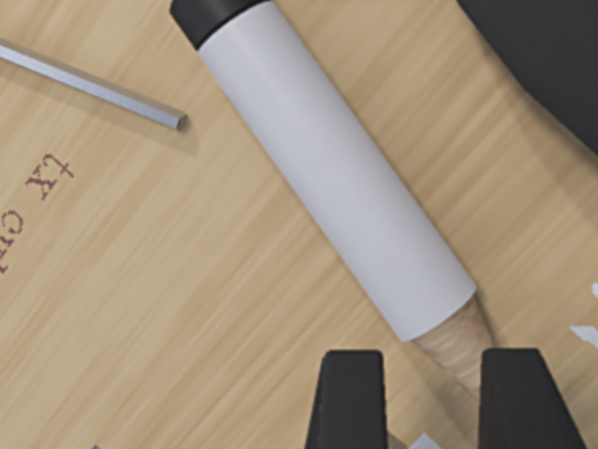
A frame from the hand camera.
Would you say the marker is less than 0.8 inches from the gripper's fingertips? No.
Would you say the hex key is less than 3 inches from the gripper's fingertips? No.
Would you say pixel 80,35 is less than 2.3 inches from the gripper's fingertips? No.
Would you say pixel 185,226 is less than 1 inch from the gripper's fingertips? No.
